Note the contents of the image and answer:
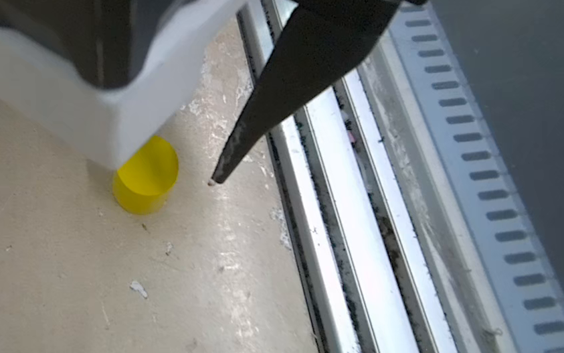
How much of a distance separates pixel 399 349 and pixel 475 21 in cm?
21.5

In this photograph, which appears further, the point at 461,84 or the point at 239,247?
the point at 461,84

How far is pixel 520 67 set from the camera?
0.35 metres

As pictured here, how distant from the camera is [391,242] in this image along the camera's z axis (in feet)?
0.94

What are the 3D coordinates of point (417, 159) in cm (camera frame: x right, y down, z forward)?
(7.1, -1.1, 30.1)

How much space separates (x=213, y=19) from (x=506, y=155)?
0.29 metres

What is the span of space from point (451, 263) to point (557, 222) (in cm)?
7.3

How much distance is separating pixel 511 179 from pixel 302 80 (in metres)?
0.22

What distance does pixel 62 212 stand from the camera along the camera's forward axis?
8.22 inches

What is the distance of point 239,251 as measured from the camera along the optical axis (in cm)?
24.0

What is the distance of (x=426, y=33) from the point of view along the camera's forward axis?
13.34 inches

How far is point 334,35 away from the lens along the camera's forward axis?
12.4 cm

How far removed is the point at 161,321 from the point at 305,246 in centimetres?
8.9

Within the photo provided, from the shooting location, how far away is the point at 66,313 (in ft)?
0.64

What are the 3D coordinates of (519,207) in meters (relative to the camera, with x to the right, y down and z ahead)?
(0.122, 0.014, 0.314)

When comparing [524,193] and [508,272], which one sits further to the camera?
[524,193]

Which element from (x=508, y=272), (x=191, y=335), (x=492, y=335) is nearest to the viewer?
(x=191, y=335)

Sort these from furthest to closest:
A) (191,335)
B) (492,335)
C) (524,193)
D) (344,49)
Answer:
(524,193) → (492,335) → (191,335) → (344,49)

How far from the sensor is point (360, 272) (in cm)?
26.6

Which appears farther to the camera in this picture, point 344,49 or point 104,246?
point 104,246

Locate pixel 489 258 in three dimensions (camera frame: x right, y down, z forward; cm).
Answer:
(10.1, 3.9, 29.3)

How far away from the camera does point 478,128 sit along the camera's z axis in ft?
1.06

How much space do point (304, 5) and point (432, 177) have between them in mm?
199
